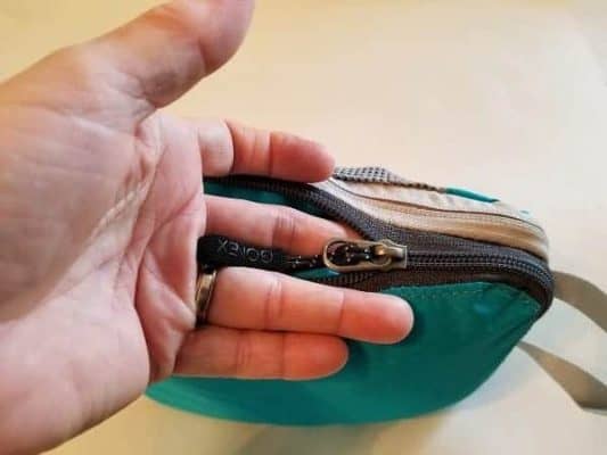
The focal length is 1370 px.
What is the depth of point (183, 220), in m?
0.49
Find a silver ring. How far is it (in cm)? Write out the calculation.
Position in the image: (204, 292)
Edges: (199, 323), (207, 269)
Size in the image = √((207 - 199)² + (323 - 269)²) = 55 px
Actual size ≈ 2.0 cm
Depth = focal length × actual size / size in the image = 1370 × 2.0 / 55 = 49.8 cm
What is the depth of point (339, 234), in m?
0.50
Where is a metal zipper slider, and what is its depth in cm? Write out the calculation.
Position in the image: (363, 255)
Edges: (322, 255), (405, 256)
Size in the image = √((405 - 322)² + (256 - 255)²) = 83 px
Actual size ≈ 2.9 cm
Depth = focal length × actual size / size in the image = 1370 × 2.9 / 83 = 47.9 cm
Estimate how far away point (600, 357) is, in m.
0.54
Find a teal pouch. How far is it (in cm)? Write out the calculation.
Position in the image: (403, 259)
Edges: (147, 393), (543, 239)
Size in the image = √((543 - 147)² + (393 - 239)²) = 425 px
Actual size ≈ 15.4 cm
Depth = focal length × actual size / size in the image = 1370 × 15.4 / 425 = 49.6 cm
